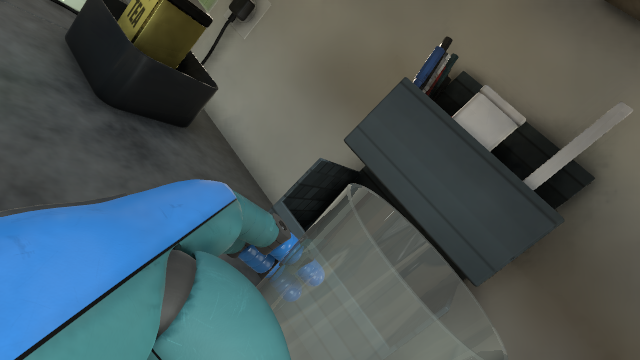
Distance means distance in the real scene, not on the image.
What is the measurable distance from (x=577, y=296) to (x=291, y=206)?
1.137 ft

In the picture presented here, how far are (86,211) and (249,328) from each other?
44mm

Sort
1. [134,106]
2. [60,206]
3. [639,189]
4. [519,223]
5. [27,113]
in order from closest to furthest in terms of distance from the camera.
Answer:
1. [60,206]
2. [519,223]
3. [27,113]
4. [639,189]
5. [134,106]

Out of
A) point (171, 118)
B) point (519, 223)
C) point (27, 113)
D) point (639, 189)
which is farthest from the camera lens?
point (171, 118)

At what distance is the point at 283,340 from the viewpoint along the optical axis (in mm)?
91

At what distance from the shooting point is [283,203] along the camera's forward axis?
1.296ft

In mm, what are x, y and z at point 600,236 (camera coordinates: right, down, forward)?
(317, 64, 380)

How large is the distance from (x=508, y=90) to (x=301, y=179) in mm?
292

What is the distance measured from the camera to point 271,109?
1.949 ft

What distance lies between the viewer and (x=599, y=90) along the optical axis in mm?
393

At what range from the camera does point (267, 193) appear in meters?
0.581

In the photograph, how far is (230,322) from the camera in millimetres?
78

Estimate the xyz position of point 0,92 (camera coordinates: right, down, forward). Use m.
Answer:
(-0.300, -0.082, 0.316)

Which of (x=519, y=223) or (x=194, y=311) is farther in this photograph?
(x=519, y=223)

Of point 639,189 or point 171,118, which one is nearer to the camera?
point 639,189

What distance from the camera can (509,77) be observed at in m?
0.435

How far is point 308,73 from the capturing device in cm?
56.8

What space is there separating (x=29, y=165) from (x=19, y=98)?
96 mm

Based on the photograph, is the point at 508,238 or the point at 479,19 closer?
the point at 508,238

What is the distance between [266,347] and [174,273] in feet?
0.095

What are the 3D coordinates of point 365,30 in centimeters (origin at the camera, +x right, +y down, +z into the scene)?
(7.2, -23.5, 53.0)

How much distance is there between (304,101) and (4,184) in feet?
1.315

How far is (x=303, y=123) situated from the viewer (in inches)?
22.16
